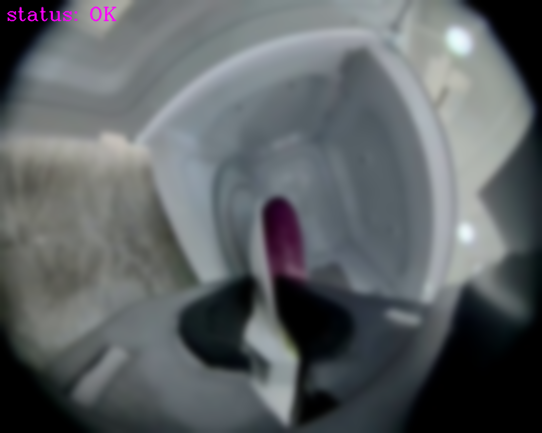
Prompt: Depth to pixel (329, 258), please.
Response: 275 mm

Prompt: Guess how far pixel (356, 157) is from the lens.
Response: 171 mm

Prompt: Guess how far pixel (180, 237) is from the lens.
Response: 83 mm

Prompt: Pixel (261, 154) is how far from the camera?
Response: 277 mm

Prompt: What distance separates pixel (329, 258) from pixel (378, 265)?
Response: 115 mm

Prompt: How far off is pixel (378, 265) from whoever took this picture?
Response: 170 mm

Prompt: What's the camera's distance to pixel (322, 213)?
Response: 318 mm

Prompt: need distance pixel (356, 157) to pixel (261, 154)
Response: 196 mm

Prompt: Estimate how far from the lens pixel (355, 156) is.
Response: 172 mm

